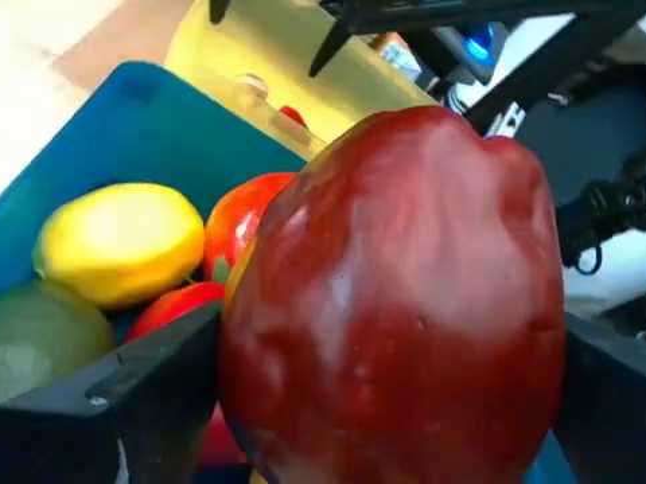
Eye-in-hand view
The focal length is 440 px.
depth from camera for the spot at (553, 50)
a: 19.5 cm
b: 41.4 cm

b: 41.4 cm

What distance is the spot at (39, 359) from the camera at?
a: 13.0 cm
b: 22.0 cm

a: 13.0 cm

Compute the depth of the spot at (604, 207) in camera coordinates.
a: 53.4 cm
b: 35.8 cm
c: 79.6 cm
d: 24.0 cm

a: 53.4 cm

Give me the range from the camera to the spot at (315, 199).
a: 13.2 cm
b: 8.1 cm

b: 8.1 cm

